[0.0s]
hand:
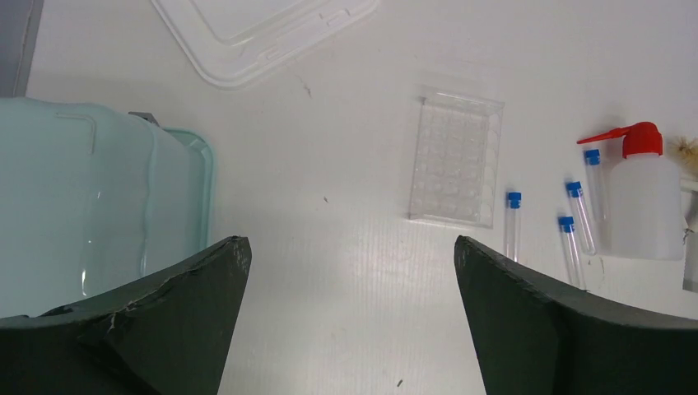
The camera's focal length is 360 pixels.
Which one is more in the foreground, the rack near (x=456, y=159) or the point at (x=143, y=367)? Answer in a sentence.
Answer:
Of the point at (x=143, y=367) and the rack near (x=456, y=159), the one nearer the lens is the point at (x=143, y=367).
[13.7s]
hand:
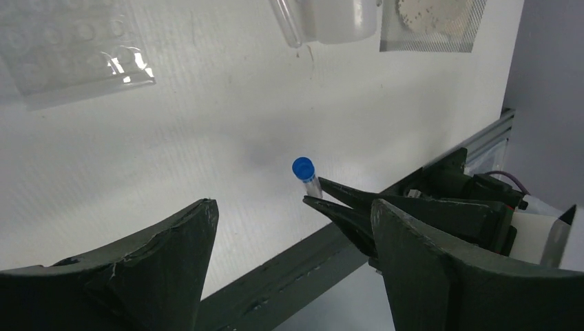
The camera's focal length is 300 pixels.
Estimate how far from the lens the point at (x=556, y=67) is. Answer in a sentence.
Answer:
From where the picture was taken, the point at (x=556, y=67) is about 56.6 centimetres away.
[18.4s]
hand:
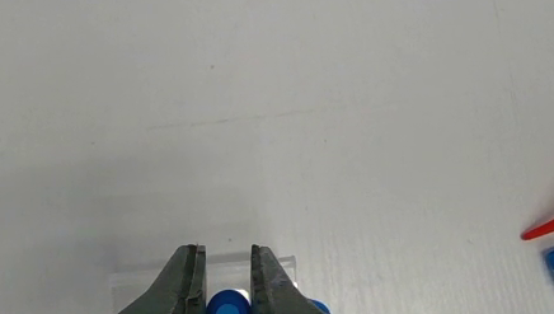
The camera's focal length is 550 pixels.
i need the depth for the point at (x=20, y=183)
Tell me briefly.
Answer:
The point at (x=20, y=183) is at a depth of 24.3 centimetres.
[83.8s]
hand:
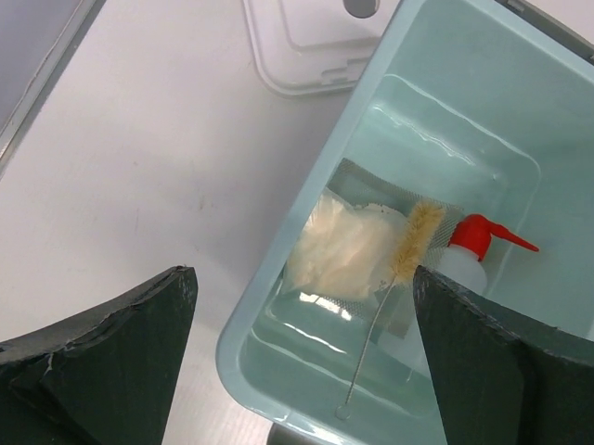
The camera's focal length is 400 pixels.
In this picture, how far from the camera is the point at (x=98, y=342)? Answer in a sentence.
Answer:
Looking through the camera, the point at (x=98, y=342) is about 8.2 centimetres away.
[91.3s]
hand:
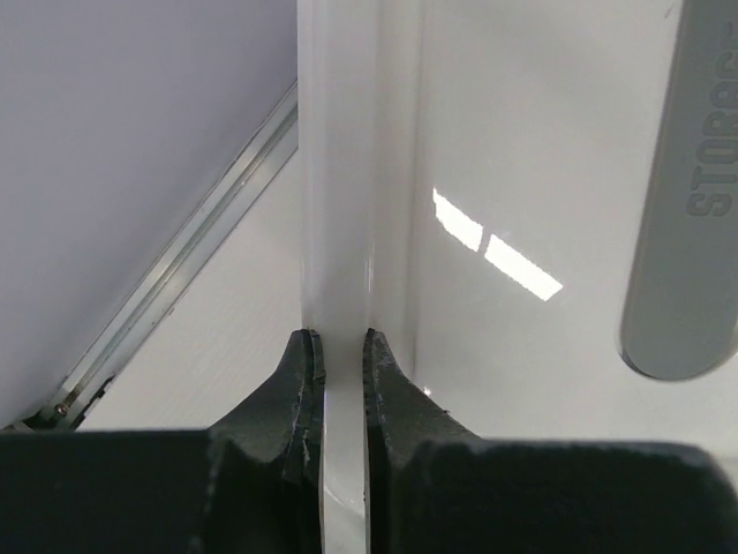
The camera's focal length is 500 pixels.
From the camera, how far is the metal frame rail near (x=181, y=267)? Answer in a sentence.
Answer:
The z-distance from the camera to the metal frame rail near (x=181, y=267) is 40.2 centimetres.
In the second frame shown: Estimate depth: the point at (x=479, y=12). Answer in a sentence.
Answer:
The camera is separated from the point at (x=479, y=12) by 36.9 centimetres.
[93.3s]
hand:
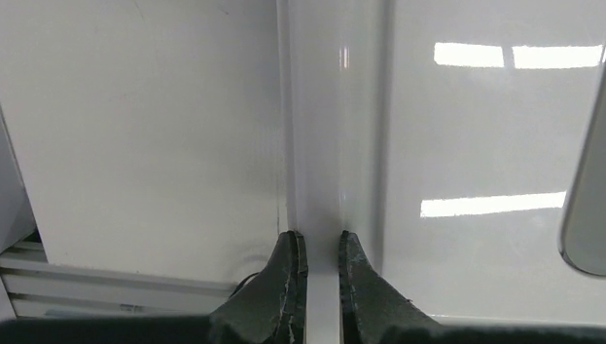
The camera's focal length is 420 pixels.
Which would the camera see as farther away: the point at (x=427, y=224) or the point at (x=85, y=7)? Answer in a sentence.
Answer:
Of the point at (x=427, y=224) and the point at (x=85, y=7), the one sitting further away is the point at (x=85, y=7).
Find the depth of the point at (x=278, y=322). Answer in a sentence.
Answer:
From the look of it, the point at (x=278, y=322) is 7.3 centimetres from the camera.
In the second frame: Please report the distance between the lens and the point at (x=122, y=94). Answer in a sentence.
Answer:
The photo places the point at (x=122, y=94) at a depth of 22.5 centimetres.
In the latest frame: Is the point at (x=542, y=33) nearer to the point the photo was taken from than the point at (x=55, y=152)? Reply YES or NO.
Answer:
YES.
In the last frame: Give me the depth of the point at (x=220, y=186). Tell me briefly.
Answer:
The point at (x=220, y=186) is at a depth of 32.7 centimetres.
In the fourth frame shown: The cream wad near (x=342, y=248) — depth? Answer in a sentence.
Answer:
In camera coordinates, the cream wad near (x=342, y=248) has a depth of 33.7 centimetres.
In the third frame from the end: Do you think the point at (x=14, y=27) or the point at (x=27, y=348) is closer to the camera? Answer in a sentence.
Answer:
Of the point at (x=14, y=27) and the point at (x=27, y=348), the one in front from the camera's view is the point at (x=27, y=348).
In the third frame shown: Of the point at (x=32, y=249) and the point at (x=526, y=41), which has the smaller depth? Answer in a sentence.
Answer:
In the depth comparison of the point at (x=32, y=249) and the point at (x=526, y=41), the closer one is the point at (x=32, y=249).
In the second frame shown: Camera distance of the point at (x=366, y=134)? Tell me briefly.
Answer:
The depth of the point at (x=366, y=134) is 40.7 centimetres.
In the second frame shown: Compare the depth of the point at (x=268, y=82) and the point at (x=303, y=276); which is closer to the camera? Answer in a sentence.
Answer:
The nearer to the camera, of the point at (x=268, y=82) and the point at (x=303, y=276), is the point at (x=268, y=82).
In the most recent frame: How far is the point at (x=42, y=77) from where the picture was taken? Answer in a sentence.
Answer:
From the lens, the point at (x=42, y=77) is about 31.0 centimetres away.
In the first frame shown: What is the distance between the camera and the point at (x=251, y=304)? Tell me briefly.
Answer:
The point at (x=251, y=304) is at a depth of 34.4 centimetres.
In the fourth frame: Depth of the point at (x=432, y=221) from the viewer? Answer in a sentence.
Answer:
The camera is separated from the point at (x=432, y=221) by 34.2 centimetres.
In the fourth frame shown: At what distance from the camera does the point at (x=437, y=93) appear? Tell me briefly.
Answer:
The point at (x=437, y=93) sits 35.0 centimetres from the camera.
